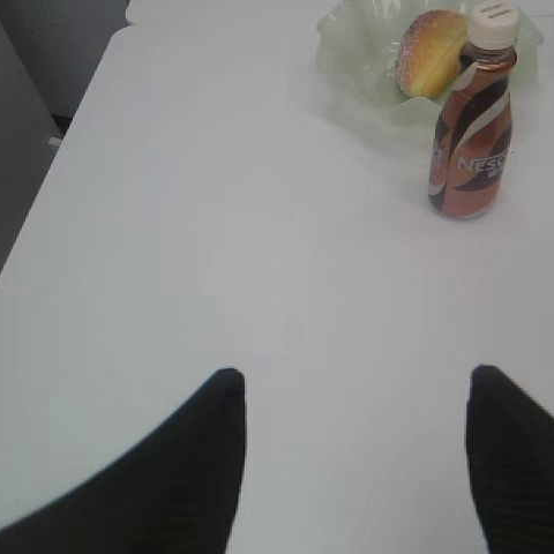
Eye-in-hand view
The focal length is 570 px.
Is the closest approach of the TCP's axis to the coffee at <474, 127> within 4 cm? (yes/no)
No.
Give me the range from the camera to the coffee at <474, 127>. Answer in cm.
40.3 cm.
